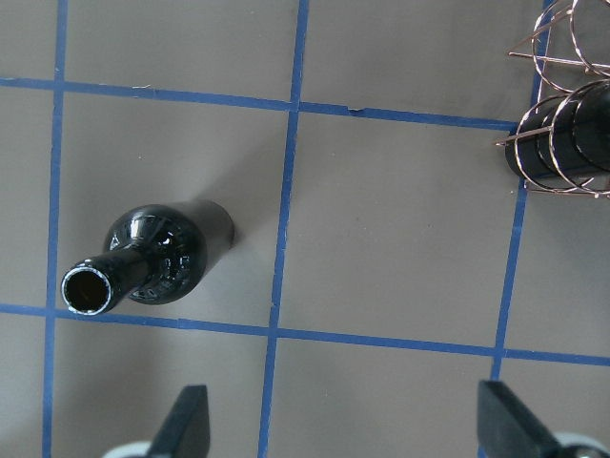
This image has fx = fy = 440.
the bottle at [159, 247] lateral position vs fingertips (cm; count right as positive): -10.9
